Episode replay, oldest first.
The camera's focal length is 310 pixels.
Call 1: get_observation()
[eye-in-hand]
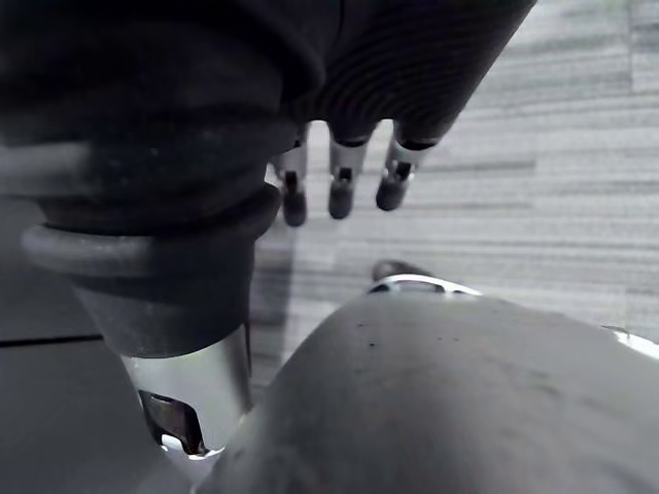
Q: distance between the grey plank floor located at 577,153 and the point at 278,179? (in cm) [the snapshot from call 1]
58.9 centimeters
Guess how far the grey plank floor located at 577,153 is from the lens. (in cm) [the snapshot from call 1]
50.6 centimeters
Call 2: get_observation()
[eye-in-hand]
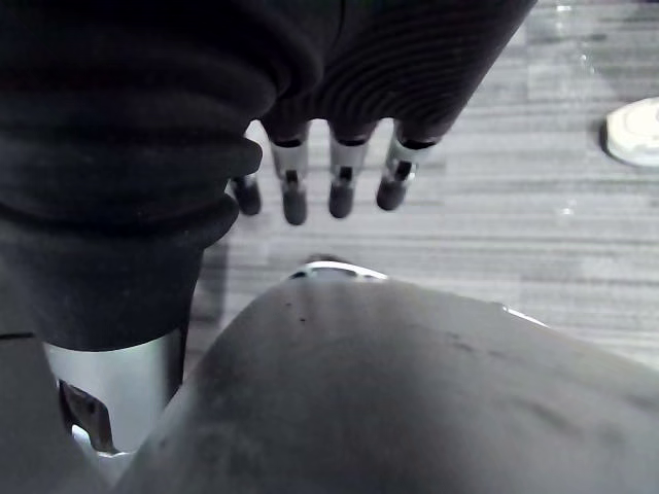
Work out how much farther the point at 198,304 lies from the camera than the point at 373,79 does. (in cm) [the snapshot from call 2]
57.1 centimeters
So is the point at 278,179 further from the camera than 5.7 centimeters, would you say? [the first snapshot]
yes
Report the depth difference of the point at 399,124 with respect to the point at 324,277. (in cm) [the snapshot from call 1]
-51.9 centimeters
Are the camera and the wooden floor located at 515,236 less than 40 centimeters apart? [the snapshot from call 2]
no
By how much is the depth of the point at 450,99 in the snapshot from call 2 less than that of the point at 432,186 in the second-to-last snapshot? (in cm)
48.7 centimeters
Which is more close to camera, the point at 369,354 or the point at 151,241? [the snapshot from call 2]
the point at 151,241
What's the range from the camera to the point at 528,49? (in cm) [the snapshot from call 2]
56.8 centimeters
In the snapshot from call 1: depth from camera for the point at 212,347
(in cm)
7.1 centimeters
